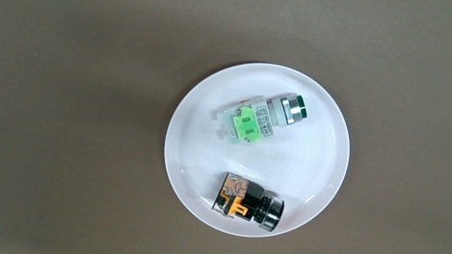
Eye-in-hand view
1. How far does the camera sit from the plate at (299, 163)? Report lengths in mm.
390 mm.
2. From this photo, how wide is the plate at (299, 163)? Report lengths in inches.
7.2 in.
